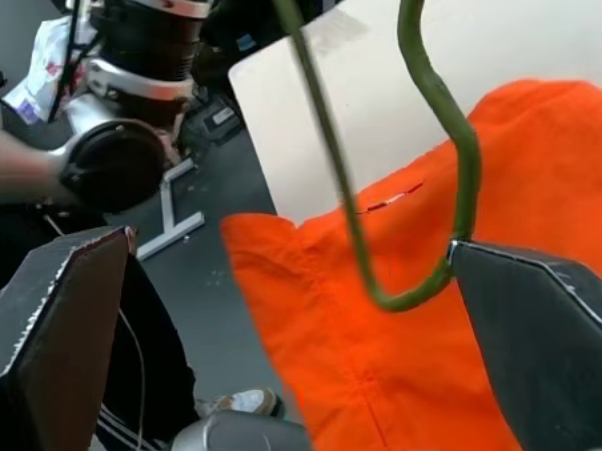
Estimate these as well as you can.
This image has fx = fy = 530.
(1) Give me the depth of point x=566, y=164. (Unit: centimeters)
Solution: 27.8 cm
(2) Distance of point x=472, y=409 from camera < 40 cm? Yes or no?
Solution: yes
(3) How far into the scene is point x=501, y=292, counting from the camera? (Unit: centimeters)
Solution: 8.9 cm
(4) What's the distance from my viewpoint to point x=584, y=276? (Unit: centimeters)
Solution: 7.7 cm
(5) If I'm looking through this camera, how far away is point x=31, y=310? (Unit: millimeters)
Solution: 63 mm
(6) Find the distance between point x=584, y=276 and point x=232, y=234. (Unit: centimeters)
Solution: 28.9 cm
